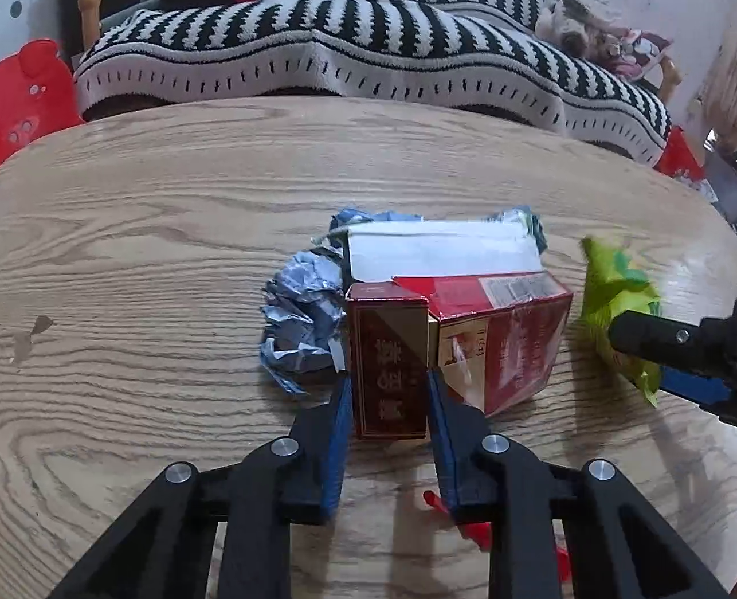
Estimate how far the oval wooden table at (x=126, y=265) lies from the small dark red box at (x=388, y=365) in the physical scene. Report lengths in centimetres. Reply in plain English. The distance is about 17.3 cm.
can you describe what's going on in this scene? a black gripper is reaching over a wood-grain table, with its jaws on either side of a small box. other boxes and crumpled wrappers are clustered around it, and a black and white patterned cover is draped over something in the background.
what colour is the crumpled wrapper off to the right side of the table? yellow-green
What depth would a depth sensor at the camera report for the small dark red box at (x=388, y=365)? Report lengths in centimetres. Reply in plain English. Maybe 11.7 cm.
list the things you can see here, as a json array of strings ["wooden table", "dark red box", "red and gold box", "white box", "crumpled bluish-silver wrapper", "yellow-green wrapper", "thin red object", "black and white patterned cover", "red plastic object", "gripper jaws"]
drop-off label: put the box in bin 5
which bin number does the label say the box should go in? the label says it should go in bin 5.
